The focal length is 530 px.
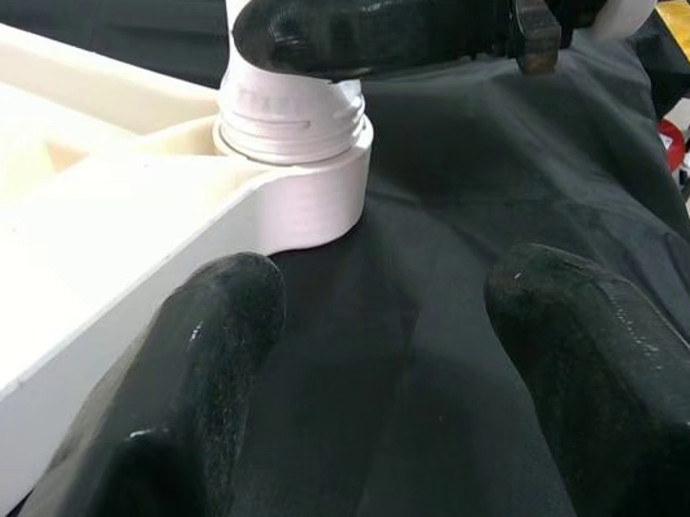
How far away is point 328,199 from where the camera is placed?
0.638 ft

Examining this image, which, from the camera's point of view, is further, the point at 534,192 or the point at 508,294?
the point at 534,192

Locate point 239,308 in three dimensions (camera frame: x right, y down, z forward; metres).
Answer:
(-0.016, 0.007, 0.079)

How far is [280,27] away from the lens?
130mm

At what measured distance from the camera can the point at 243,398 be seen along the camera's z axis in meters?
0.078

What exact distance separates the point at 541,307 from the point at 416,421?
8.5cm

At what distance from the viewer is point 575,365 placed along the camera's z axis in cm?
7.0

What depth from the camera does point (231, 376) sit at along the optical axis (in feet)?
0.232

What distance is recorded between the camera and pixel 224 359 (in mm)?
69

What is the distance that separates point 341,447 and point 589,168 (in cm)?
19.0

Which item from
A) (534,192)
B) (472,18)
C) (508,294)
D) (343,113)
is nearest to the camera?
(508,294)

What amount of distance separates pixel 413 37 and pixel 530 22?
0.029 m

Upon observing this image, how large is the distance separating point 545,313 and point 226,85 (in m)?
0.148

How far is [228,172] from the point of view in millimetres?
187

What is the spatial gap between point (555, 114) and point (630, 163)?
48 mm

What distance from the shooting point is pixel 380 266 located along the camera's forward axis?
0.685 feet

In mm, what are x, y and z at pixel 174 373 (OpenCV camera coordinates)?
(-20, 13, 61)

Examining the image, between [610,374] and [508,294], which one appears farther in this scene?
[508,294]

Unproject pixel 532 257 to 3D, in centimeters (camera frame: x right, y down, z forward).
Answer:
(3.1, 0.0, 8.9)

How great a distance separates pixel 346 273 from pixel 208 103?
0.292 feet

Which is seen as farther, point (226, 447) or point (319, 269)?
point (319, 269)

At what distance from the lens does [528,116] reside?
284mm

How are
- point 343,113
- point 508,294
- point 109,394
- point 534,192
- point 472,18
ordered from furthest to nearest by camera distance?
point 534,192, point 343,113, point 472,18, point 508,294, point 109,394
